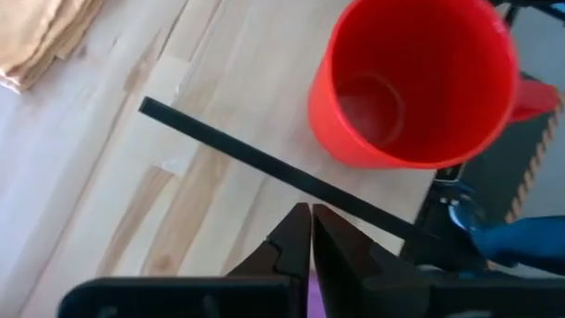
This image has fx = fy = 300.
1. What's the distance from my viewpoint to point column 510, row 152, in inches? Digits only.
49.9
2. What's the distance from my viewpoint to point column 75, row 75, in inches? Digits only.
14.1
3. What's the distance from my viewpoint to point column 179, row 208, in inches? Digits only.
14.1
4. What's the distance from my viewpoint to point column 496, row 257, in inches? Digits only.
40.8
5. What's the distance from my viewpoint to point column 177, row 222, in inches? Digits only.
14.1
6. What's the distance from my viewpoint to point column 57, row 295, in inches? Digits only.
13.7
